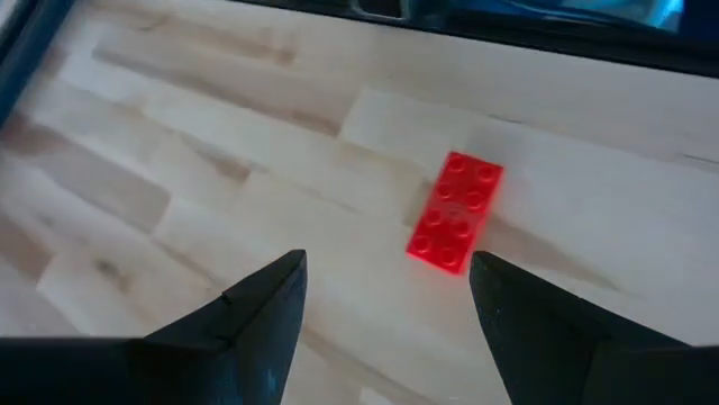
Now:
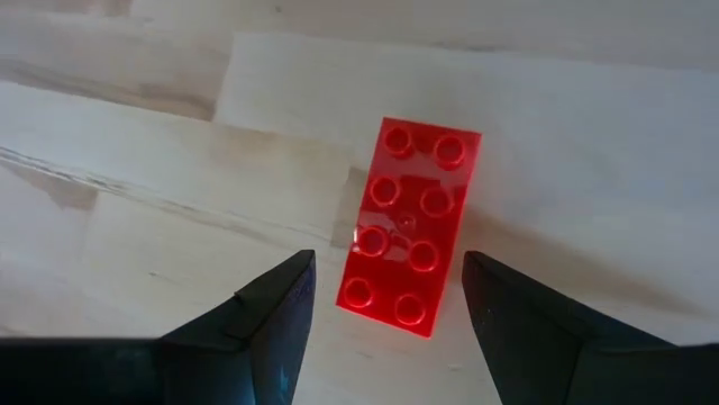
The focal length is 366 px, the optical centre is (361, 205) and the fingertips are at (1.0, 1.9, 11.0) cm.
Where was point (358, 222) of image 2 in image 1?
[425, 207]
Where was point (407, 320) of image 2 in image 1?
[446, 263]
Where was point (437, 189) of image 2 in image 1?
[475, 194]
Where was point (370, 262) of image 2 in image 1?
[430, 228]
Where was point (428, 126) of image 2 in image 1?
[475, 159]
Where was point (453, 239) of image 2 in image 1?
[480, 221]
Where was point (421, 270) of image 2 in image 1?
[460, 236]
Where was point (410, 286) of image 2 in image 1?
[451, 244]
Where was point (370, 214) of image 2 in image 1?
[433, 203]
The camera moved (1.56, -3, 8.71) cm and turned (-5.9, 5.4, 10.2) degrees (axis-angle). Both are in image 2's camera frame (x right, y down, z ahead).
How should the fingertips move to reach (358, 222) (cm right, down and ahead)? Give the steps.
In image 1: (425, 207)
Lens distortion: small
With the camera's turn undone = (425, 207) rotated by (5.9, -5.4, -10.2) degrees = (386, 161)
Shift in y = 161 − 222 = -61 px
Pixels from centre = 161 − 205 = -44 px
Depth = (focal length × move down − pixels from centre × move ahead) ÷ shift = (366 × (-3) − (-44) × 8.71) ÷ (-61) = (-1098 − (-383.24)) ÷ (-61) = -714.76 ÷ (-61) = 11.7 cm
Right of the camera = (x − centre x) × depth ÷ focal length = (358 − 361) × 11.7 ÷ 366 = -0.1 cm
Down from the camera = (y − centre y) × depth ÷ focal length = (222 − 205) × 11.7 ÷ 366 = 0.5 cm
Offset = (right, down, depth) − fingertips = (-0.1, 0.5, 11.7) − (1.0, 1.9, 11.0) = (-1.1, -1.4, 0.7) cm
Between the fingers? maybe
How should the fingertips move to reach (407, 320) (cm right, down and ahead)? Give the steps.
In image 1: (446, 263)
Lens distortion: small
With the camera's turn undone = (446, 263) rotated by (5.9, -5.4, -10.2) degrees = (415, 212)
Shift in y = 212 − 320 = -108 px
Pixels from centre = 212 − 205 = 7 px
Depth = (focal length × move down − pixels from centre × move ahead) ÷ shift = (366 × (-3) − 7 × 8.71) ÷ (-108) = (-1098 − 60.97) ÷ (-108) = -1158.97 ÷ (-108) = 10.7 cm
Right of the camera = (x − centre x) × depth ÷ focal length = (407 − 361) × 10.7 ÷ 366 = 1.3 cm
Down from the camera = (y − centre y) × depth ÷ focal length = (320 − 205) × 10.7 ÷ 366 = 3.4 cm
Offset = (right, down, depth) − fingertips = (1.3, 3.4, 10.7) − (1.0, 1.9, 11.0) = (0.3, 1.5, -0.3) cm
Between the fingers? maybe
